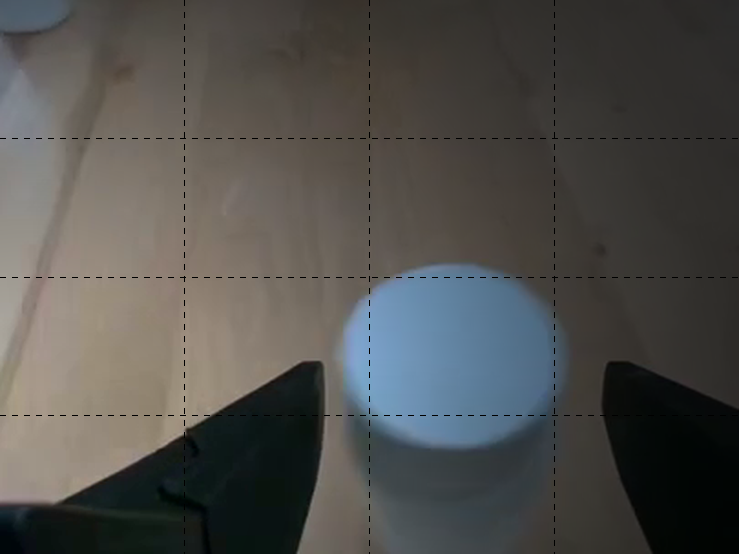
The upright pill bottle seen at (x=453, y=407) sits 0.09 m from the camera.
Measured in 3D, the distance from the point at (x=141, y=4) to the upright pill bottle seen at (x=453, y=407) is 0.34 m.
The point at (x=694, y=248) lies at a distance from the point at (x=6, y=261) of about 0.24 m.
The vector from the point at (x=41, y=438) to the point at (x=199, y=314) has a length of 0.06 m.
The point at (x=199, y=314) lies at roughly 0.19 m from the camera.
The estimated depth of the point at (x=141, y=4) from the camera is 0.34 m.
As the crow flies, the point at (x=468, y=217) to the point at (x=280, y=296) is 0.07 m.
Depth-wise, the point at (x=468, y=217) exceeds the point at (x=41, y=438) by 0.04 m.
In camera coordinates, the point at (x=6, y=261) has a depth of 0.21 m.
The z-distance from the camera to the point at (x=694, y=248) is 0.19 m.
